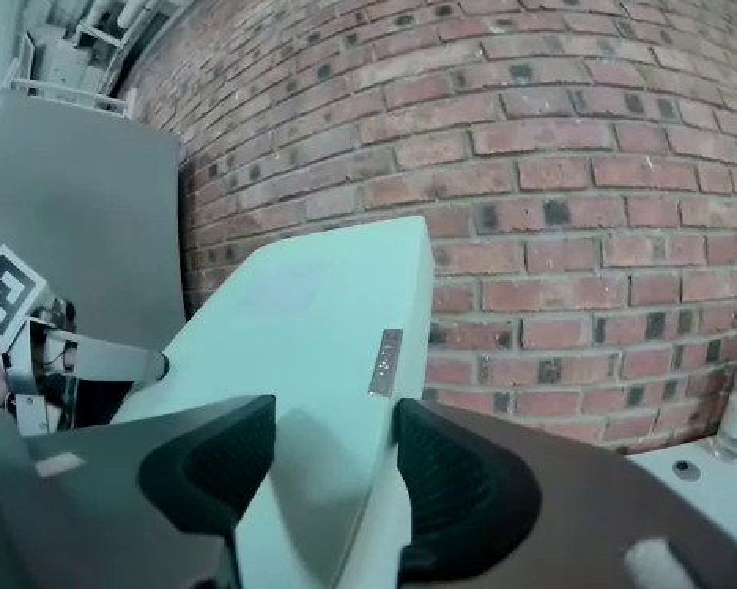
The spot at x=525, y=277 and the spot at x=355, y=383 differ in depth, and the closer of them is the spot at x=355, y=383.
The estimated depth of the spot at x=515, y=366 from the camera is 34 cm.
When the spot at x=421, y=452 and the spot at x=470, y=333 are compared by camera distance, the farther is the spot at x=470, y=333.
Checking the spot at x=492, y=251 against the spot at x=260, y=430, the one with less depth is the spot at x=260, y=430.
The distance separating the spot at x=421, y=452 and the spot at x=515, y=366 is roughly 34 cm.
